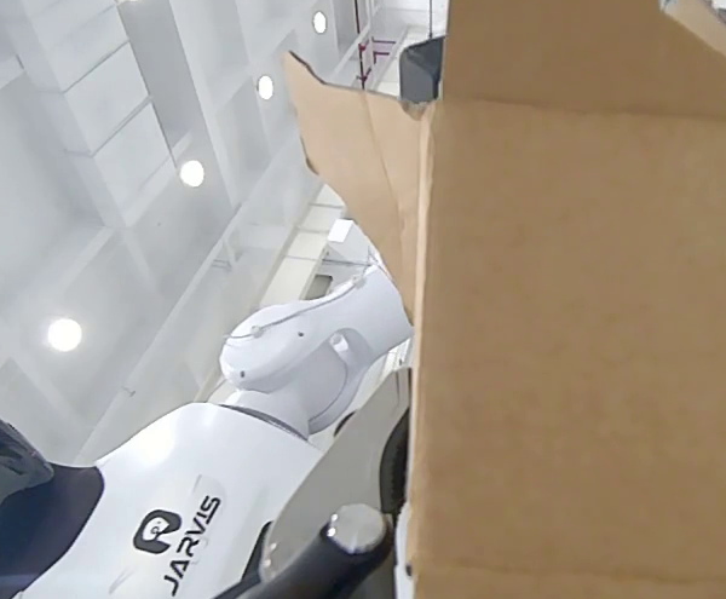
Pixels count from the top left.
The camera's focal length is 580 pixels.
Is the separation between the spot at pixel x=624, y=117 and the camera under 6.2 cm?
no
does the carton @ x=680, y=477 exceed 10 cm in distance from the camera
no
Distance of the spot at pixel x=341, y=391 from the lens in centimetres?
63.5 cm
